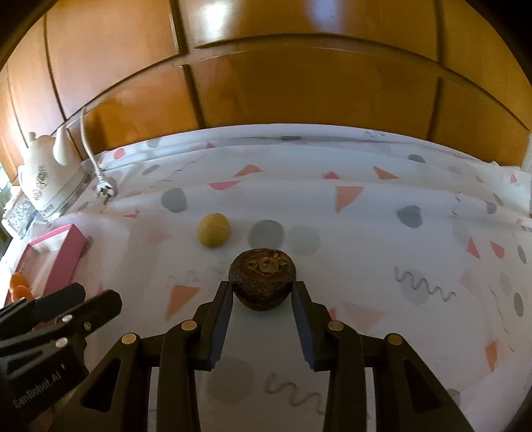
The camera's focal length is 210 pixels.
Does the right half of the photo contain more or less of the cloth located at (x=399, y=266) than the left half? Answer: more
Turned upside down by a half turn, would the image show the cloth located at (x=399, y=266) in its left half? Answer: yes
